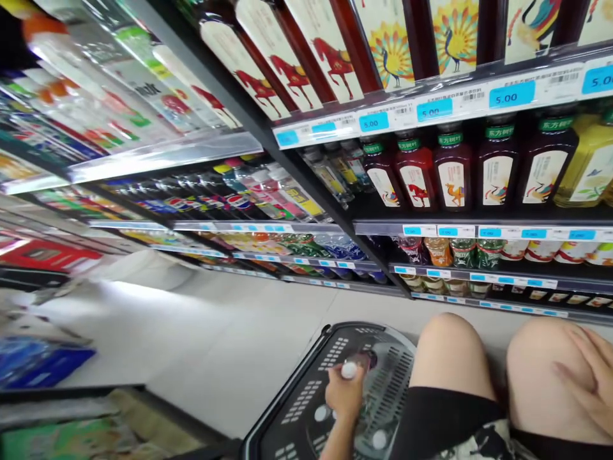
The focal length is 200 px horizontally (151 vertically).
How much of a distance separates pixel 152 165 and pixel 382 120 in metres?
0.576

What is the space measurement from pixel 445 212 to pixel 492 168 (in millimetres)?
179

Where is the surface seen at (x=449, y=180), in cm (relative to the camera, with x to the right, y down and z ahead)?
(24.8, -12.5, 31.3)

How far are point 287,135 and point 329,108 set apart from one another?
9.1 centimetres

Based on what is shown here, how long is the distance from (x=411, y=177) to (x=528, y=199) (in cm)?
23.6

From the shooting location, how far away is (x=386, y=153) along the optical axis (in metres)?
0.366

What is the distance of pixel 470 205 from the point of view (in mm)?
341

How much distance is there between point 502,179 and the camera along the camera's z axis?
0.828ft

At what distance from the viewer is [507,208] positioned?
30.3cm

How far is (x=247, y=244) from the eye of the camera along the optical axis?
1.115 m

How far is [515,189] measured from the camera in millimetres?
260

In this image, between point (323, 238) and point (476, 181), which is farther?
point (323, 238)

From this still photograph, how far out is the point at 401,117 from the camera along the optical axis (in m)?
0.224

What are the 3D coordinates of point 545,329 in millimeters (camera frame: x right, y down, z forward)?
(376, 231, 214)

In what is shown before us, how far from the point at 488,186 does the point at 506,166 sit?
0.055 m

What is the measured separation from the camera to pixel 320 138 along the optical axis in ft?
1.069

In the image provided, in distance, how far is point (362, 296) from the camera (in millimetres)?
1185

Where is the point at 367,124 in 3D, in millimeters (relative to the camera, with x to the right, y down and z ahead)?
(72, -183, 259)

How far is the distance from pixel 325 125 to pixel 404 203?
0.258 metres

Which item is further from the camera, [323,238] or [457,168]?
[323,238]

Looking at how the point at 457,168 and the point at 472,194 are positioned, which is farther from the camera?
the point at 472,194
